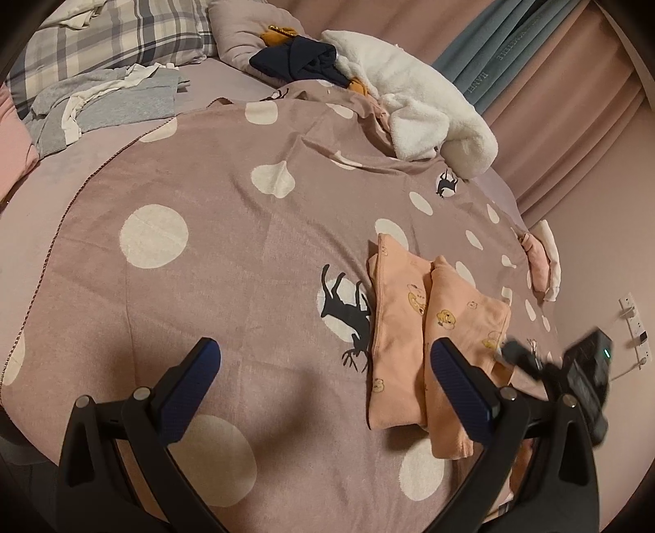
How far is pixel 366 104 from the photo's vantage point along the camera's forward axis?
48.5cm

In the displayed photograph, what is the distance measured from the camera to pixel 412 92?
1.574 ft

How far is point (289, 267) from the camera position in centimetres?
23.4

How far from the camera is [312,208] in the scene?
300mm

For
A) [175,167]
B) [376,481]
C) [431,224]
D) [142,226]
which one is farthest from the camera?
[431,224]

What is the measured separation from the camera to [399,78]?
0.475m

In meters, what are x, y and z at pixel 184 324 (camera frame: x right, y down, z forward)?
(-0.104, 0.040, 0.156)

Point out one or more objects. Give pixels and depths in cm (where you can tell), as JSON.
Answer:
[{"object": "white fleece", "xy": [426, 107], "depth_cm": 48.3}, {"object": "small peach garment", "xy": [430, 340]}, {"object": "polka-dot blanket", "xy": [213, 263], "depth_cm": 19.6}]

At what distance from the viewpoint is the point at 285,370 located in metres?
0.176

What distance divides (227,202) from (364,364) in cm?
20.8

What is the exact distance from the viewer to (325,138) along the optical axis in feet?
1.308

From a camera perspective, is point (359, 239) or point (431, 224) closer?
point (359, 239)

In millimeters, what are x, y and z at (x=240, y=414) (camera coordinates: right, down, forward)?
(-59, 98, 141)

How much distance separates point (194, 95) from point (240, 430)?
49.7 cm

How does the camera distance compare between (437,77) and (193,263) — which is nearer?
(193,263)

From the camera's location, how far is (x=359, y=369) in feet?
0.684

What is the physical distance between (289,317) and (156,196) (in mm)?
175

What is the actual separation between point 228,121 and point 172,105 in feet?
0.321
